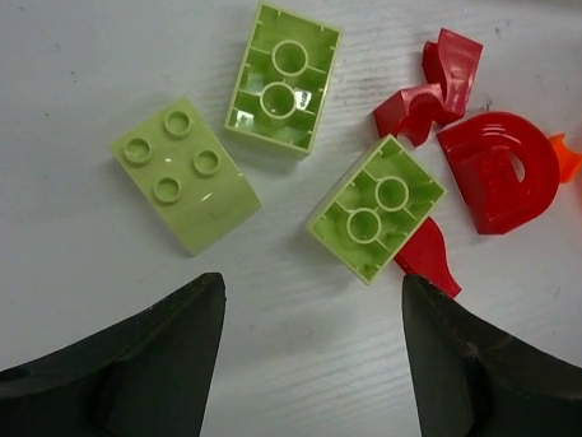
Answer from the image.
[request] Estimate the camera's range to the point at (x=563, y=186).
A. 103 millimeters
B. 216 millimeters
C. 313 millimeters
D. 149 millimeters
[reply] B
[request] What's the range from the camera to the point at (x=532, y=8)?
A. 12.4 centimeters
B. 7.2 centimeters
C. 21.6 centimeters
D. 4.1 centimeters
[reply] C
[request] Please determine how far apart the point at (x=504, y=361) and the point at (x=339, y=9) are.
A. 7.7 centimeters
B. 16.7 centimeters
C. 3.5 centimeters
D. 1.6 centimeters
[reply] B
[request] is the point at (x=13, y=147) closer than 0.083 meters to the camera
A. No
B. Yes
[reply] A
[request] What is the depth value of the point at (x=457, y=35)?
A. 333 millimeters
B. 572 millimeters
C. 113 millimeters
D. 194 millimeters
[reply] D
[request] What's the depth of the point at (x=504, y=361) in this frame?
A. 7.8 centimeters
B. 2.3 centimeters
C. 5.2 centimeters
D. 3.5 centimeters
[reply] A
